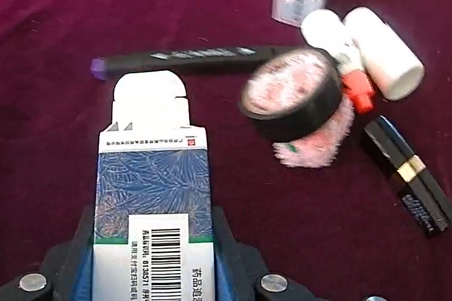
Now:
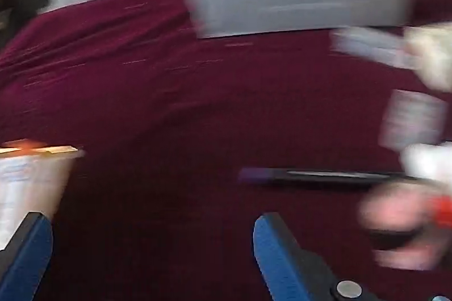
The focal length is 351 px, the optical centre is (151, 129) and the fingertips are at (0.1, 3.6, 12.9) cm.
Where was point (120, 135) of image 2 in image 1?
out of view
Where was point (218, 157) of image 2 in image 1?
[71, 55]
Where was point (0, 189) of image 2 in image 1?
out of view
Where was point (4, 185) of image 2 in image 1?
out of view
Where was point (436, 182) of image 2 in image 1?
[334, 55]
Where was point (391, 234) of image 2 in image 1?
[285, 128]
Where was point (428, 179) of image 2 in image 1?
[322, 50]
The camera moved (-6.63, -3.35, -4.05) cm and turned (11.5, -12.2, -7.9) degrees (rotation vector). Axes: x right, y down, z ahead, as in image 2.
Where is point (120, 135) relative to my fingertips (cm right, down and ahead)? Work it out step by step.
In image 1: out of view, so can't triangulate
Depth ≈ 38.1 cm
Right of the camera = (x − centre x) × depth / focal length = (120 − 151) × 38.1 / 351 = -3.4 cm
Down from the camera = (y − centre y) × depth / focal length = (135 − 129) × 38.1 / 351 = 0.7 cm
Offset = (right, down, depth) − fingertips = (-3.4, 0.7, 38.1) − (0.1, 3.6, 12.9) = (-3.5, -2.9, 25.2) cm
Would closing now pinch that exact spot? no
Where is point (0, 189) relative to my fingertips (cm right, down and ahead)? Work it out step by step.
In image 1: out of view, so can't triangulate
Depth ≈ 32.0 cm
Right of the camera ≈ -14.9 cm
Down from the camera ≈ 5.9 cm
Offset = (right, down, depth) − fingertips = (-14.9, 5.9, 32.0) − (0.1, 3.6, 12.9) = (-15.0, 2.3, 19.1) cm
Would closing now pinch that exact spot? no
